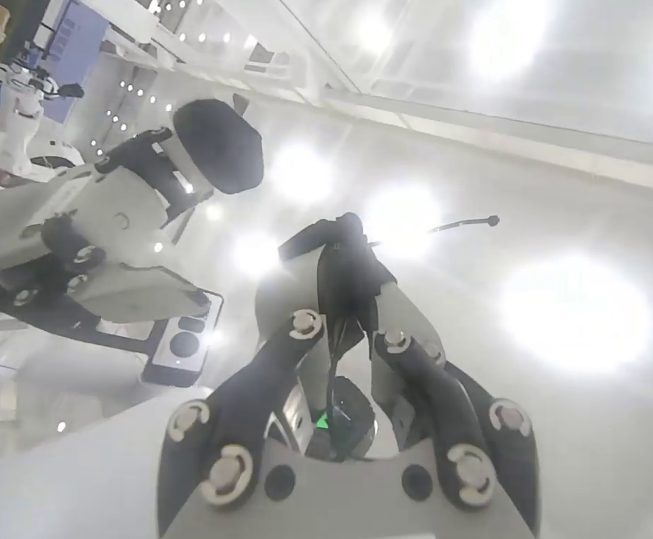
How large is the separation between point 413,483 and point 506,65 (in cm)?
525.3

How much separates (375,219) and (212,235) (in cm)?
331.3

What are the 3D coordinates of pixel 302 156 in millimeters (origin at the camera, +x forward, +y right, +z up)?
(5880, -406, 2129)

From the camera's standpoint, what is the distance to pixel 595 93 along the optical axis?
3242 mm

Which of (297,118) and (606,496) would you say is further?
(297,118)

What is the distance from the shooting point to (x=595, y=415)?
350.4cm

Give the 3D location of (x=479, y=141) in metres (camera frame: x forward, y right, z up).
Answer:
(4.247, 2.219, 1.841)

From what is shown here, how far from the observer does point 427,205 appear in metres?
4.70

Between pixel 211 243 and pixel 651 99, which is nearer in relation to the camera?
pixel 651 99

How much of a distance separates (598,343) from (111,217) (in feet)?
15.75

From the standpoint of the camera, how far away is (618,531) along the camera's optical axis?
3370 mm

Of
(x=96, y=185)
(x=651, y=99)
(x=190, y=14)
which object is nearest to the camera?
(x=96, y=185)

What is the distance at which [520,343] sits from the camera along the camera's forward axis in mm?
3966

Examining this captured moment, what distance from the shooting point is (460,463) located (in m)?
0.06

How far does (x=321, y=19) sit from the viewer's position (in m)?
5.77

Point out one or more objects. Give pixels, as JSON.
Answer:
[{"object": "zip tie", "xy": [465, 223]}]

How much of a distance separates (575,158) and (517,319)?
210.0 centimetres

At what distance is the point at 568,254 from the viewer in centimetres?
367.5
